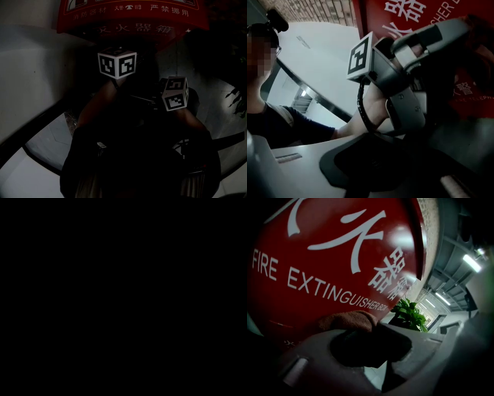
The z-distance from the camera to the point at (x=392, y=69) is 8.5 cm.
The image puts the point at (x=407, y=55) at a depth of 9.2 cm.
Behind the point at (x=400, y=91), at a greater camera distance, sits the point at (x=372, y=112), by 3.3 cm.
The image puts the point at (x=355, y=87) at a depth of 52.2 cm.
The z-distance from the camera to the point at (x=367, y=38) is 10.5 cm.
The distance from the camera to the point at (x=327, y=113) is 314.9 cm.
